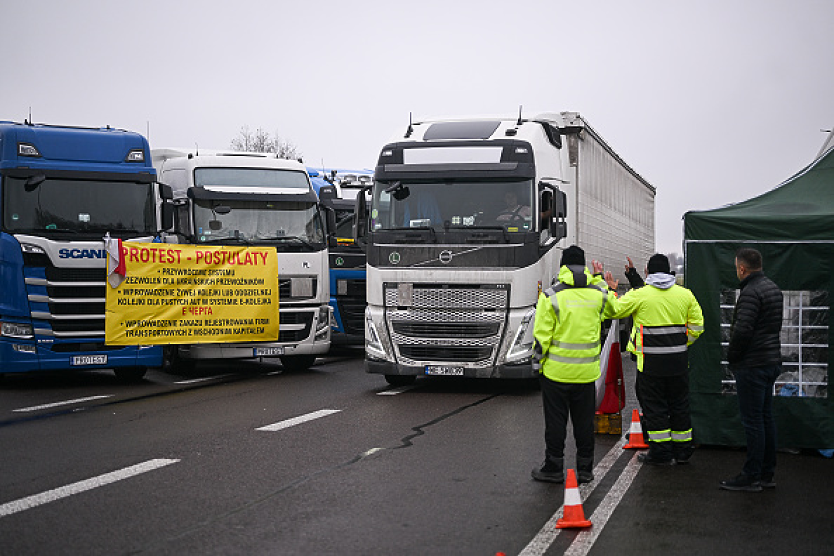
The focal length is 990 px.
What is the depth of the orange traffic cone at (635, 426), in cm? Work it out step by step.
Endpoints: (637, 409), (627, 449)
Physical size ≈ 40.3 cm
Size in pixels = √((637 - 627)² + (449 - 409)²) = 41 px
Depth = focal length · physical size / size in pixels = 990 · 40.3 / 41 = 973.1 cm
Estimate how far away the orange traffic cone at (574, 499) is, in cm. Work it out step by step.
Endpoints: (573, 469), (561, 529)
Physical size ≈ 39.9 cm
Size in pixels = √((573 - 561)² + (529 - 469)²) = 61 px
Depth = focal length · physical size / size in pixels = 990 · 39.9 / 61 = 647.6 cm
